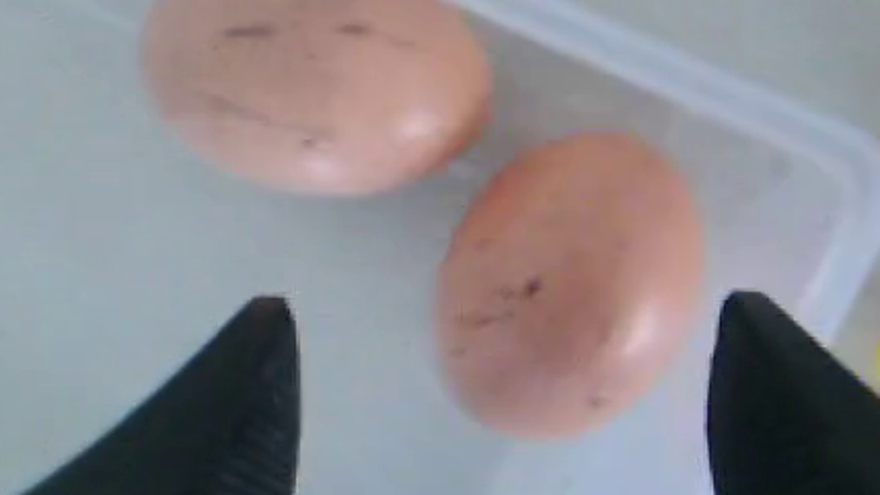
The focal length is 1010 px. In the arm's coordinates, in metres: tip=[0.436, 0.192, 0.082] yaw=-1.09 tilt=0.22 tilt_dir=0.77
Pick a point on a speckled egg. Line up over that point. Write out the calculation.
Speckled egg: pixel (570, 282)
Going straight down, the gripper lands at: (519, 262)
Gap right in the image: about 0.008 m
Gap up in the image: about -0.002 m
Image right, in the arm's axes = (cos(yaw), sin(yaw)) = (cos(-1.09), sin(-1.09)) = (0.462, -0.887)
Image up, in the arm's axes = (-sin(yaw), cos(yaw)) = (0.887, 0.462)
Move = gap right * image right + gap up * image up = 0.008 * (0.462, -0.887) + (-0.002) * (0.887, 0.462) = (0.002, -0.008) m
New position = tip + move = (0.436, 0.192) + (0.002, -0.008) = (0.438, 0.184) m
Distance to move = sqrt(0.002^2 + (-0.008)^2) = 0.008 m
Lined up to begin with (within 0.02 m)? 0.008 < 0.02, so yes
